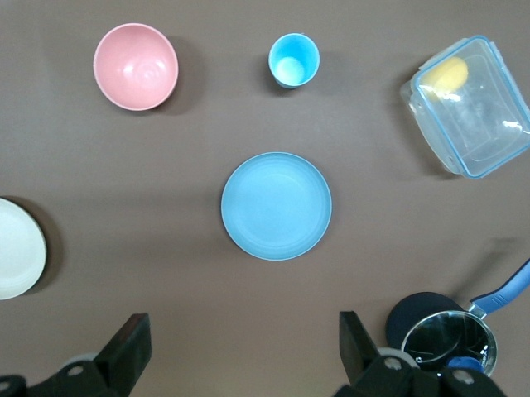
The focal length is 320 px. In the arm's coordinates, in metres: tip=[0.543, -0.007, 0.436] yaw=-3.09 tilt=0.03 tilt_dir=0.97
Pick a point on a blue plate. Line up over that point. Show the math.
Blue plate: at (277, 207)
Going straight down, the gripper lands at: (263, 199)
Error right in the image ≈ 0.024 m
Error up in the image ≈ -0.016 m
Image right, in the arm's axes = (cos(yaw), sin(yaw)) = (cos(-3.09), sin(-3.09)) = (-0.999, -0.052)
Image up, in the arm's axes = (-sin(yaw), cos(yaw)) = (0.052, -0.999)
Move = error right × image right + error up × image up = 0.024 × (-0.999, -0.052) + (-0.016) × (0.052, -0.999) = (-0.025, 0.015) m
Target = tip + move = (0.543, -0.007) + (-0.025, 0.015) = (0.518, 0.008) m
Distance to move = √((-0.025)² + 0.015²) = 0.029 m
Lined up to begin with (within 0.02 m)? 0.029 ≥ 0.02, so no
